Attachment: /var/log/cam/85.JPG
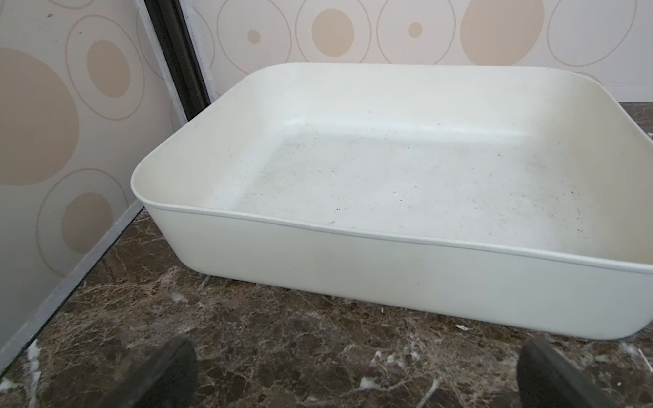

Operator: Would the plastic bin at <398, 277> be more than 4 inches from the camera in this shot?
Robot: Yep
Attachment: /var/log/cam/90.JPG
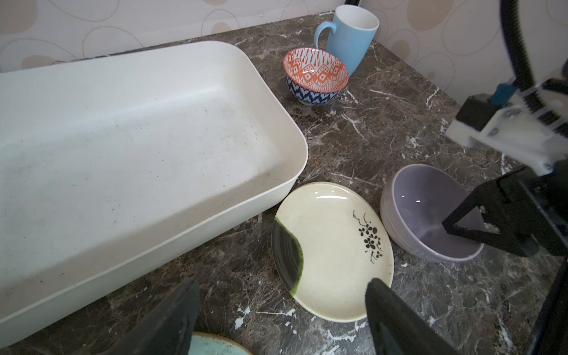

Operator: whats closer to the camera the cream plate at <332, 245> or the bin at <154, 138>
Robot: The cream plate
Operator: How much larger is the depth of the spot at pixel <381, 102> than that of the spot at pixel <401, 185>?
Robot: 5.7 inches
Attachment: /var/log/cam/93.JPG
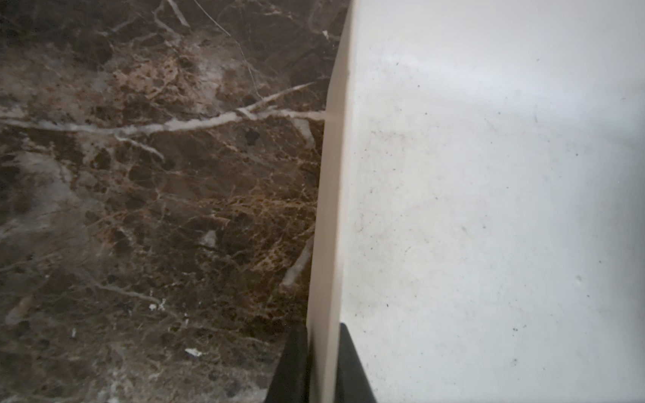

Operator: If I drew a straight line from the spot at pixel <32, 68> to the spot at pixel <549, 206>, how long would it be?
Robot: 11.9 inches
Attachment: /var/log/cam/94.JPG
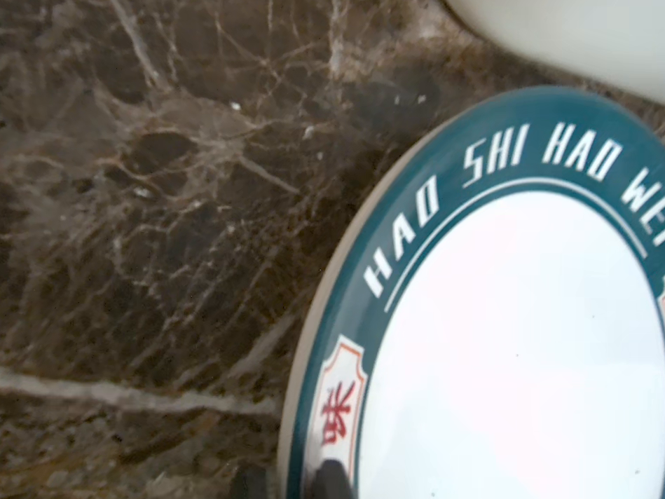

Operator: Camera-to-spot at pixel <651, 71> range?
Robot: 6.0 inches
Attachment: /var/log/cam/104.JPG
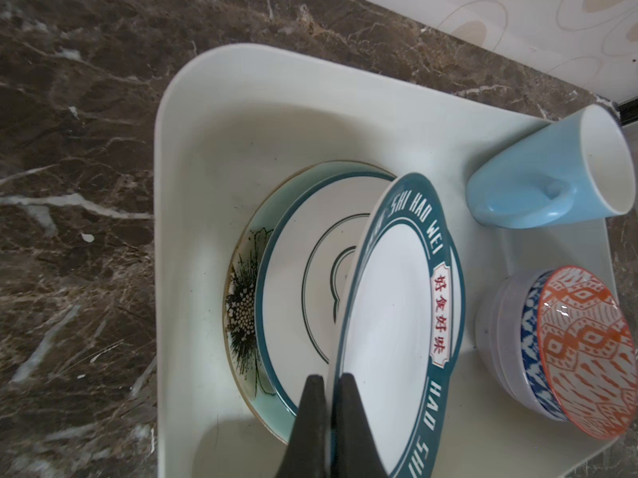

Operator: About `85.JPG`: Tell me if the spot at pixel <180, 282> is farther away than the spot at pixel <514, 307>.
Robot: Yep
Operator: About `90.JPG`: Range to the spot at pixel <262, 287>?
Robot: 9.0 inches
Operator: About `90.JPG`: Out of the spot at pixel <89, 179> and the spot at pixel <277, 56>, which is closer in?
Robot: The spot at pixel <89, 179>
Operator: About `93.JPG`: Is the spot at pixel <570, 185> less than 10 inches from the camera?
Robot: Yep
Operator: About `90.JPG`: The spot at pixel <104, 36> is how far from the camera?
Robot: 14.5 inches
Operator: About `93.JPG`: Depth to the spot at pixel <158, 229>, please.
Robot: 5.0 inches
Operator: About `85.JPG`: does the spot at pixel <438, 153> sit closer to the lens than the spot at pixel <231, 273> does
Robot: Nope
